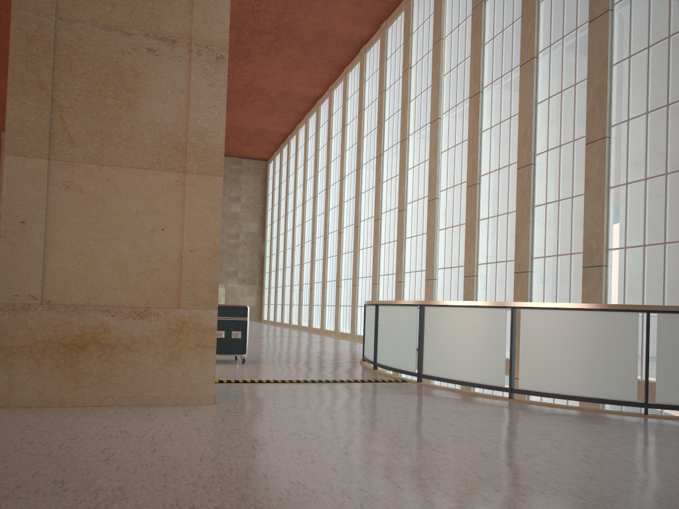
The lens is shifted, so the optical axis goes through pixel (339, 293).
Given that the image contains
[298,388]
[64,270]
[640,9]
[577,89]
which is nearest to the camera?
[64,270]

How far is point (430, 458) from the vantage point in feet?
20.2

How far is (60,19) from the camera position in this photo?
8.45 meters

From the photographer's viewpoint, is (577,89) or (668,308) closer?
(668,308)

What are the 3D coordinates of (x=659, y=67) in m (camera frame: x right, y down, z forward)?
(7.91, -5.58, 14.50)

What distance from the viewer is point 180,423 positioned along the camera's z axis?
7519mm

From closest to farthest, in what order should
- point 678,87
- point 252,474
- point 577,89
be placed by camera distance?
point 252,474
point 678,87
point 577,89

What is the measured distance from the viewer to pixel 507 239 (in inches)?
801

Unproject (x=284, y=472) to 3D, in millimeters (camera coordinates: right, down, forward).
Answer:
(-507, 1668, 5438)

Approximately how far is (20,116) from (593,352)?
9.50 meters

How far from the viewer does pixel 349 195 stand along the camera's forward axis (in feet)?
122

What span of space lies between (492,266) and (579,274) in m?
4.56

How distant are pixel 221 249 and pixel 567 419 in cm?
5634

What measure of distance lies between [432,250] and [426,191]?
9.61 feet

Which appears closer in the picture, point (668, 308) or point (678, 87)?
point (668, 308)

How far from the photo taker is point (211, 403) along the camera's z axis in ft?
29.4

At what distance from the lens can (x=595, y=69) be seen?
1640 centimetres

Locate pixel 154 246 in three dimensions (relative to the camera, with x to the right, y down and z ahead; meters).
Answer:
(-2.78, -0.69, 8.81)

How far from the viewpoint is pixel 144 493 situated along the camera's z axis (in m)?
4.72

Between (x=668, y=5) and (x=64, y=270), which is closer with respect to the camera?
(x=64, y=270)

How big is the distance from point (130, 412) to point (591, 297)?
12818 mm

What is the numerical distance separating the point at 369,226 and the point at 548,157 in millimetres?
15742

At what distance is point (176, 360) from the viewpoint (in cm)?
885
